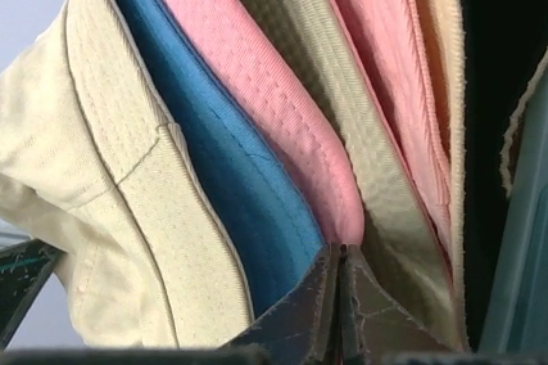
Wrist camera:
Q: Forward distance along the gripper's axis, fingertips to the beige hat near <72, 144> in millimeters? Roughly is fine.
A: About 36 mm.
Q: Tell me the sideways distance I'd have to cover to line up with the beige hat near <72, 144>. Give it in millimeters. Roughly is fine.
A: That's 86 mm left.
